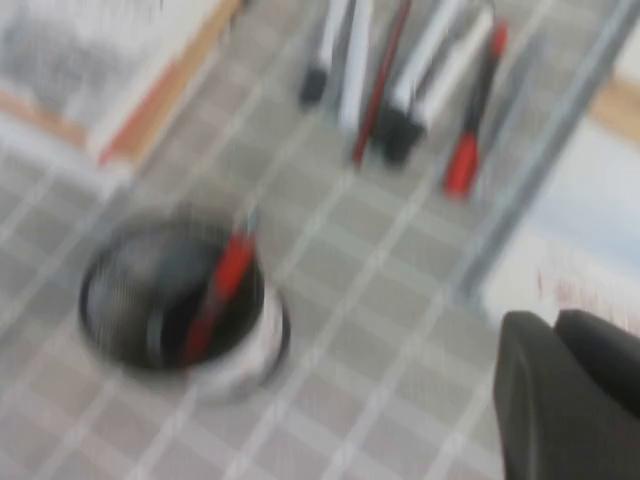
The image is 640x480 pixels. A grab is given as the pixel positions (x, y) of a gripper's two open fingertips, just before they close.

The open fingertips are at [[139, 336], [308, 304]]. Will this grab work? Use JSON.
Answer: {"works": false, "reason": "finger_hits_object"}

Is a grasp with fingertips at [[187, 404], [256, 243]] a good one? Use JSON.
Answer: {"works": true}

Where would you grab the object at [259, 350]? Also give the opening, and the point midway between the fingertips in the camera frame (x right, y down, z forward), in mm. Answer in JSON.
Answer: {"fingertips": [[210, 397], [236, 229]], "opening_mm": 90, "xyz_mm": [-46, 33, 315]}

